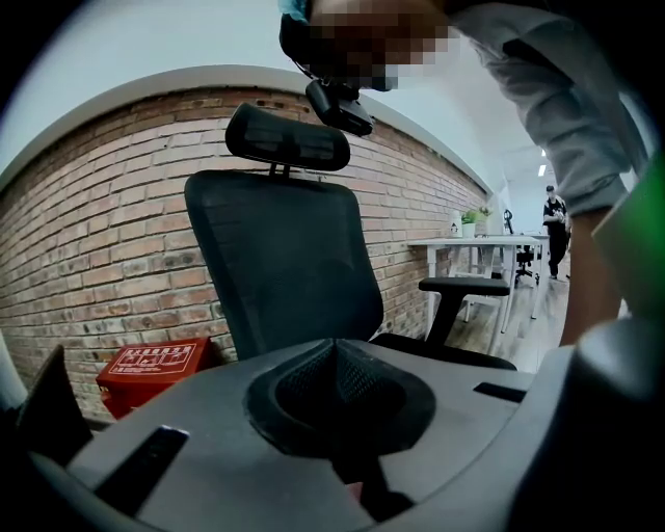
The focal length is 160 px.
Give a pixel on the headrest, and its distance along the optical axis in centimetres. (289, 137), 41.4 cm
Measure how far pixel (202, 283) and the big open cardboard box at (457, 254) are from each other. no big open cardboard box visible
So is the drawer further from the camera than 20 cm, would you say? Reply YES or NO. can't see any drawer
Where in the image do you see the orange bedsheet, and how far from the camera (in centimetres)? no orange bedsheet in view
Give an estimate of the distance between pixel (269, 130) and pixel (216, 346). 75.9 cm
